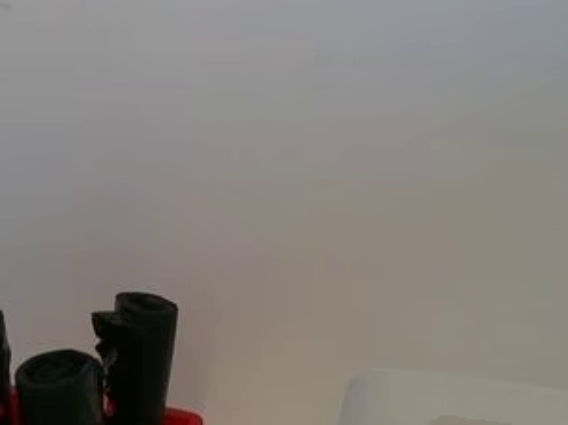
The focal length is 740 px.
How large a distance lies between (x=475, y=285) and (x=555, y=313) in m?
0.057

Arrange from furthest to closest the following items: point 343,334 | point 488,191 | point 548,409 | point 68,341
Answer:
point 68,341, point 343,334, point 488,191, point 548,409

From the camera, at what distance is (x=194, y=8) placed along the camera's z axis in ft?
1.733

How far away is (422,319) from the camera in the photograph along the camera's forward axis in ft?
1.833

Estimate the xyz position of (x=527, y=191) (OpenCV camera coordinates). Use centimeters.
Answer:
(16.1, -1.3, 52.0)

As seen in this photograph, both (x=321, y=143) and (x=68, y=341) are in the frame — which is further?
(x=68, y=341)

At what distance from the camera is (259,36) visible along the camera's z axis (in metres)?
0.525

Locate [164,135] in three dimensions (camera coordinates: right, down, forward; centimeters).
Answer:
(-9.2, -5.8, 55.9)

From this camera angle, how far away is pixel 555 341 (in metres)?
0.544

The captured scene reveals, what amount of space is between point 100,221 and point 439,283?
26.7 centimetres

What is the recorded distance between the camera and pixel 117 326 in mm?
453

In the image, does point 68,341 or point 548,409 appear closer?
point 548,409

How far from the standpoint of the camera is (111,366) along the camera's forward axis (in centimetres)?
46.2

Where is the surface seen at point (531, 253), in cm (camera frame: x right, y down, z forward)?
(16.8, 2.9, 53.1)

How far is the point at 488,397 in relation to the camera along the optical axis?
1.619 ft

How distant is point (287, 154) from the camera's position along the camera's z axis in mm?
545

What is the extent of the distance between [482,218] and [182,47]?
0.798ft

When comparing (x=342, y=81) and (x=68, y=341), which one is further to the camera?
(x=68, y=341)

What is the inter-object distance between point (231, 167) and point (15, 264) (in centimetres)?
21.6

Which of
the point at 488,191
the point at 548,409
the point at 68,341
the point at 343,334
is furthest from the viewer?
the point at 68,341

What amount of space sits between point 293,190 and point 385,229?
0.072m

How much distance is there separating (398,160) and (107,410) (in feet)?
0.860

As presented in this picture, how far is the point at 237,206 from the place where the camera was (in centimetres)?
56.4
